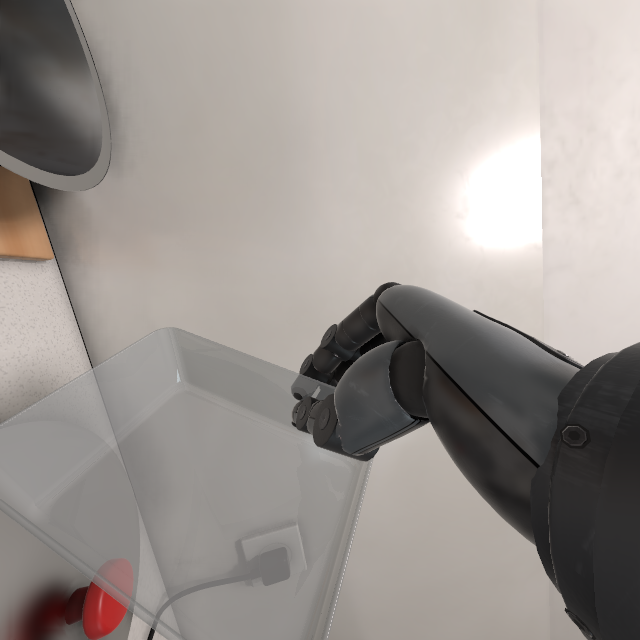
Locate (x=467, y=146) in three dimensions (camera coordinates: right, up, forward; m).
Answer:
(0.200, 0.235, 0.367)

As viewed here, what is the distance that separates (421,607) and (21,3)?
92.5 cm

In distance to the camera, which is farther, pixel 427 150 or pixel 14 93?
pixel 427 150

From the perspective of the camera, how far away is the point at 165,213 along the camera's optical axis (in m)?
0.320

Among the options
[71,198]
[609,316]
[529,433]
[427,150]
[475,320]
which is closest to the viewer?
[529,433]

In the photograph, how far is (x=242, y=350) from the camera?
35.9 cm

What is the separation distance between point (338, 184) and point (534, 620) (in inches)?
34.52

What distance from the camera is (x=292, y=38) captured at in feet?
1.031

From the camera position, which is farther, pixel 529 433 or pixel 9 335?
pixel 9 335

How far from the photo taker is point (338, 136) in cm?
33.8

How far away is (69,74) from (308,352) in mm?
376

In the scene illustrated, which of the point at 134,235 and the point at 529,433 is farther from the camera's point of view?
the point at 134,235

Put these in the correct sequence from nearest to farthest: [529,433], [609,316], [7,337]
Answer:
[529,433] → [7,337] → [609,316]

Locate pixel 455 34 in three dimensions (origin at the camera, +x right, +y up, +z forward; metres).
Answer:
(0.171, 0.361, 0.343)

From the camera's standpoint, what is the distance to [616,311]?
1.493 ft

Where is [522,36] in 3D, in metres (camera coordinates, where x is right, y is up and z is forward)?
(0.267, 0.373, 0.357)

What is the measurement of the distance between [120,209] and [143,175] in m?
0.047

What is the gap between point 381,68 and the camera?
13.18 inches

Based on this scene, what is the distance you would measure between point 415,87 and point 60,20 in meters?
0.372

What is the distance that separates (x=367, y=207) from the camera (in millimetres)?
357

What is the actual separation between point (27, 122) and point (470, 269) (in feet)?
1.686

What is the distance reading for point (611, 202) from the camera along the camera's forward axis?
16.61 inches

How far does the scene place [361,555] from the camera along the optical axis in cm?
44.0
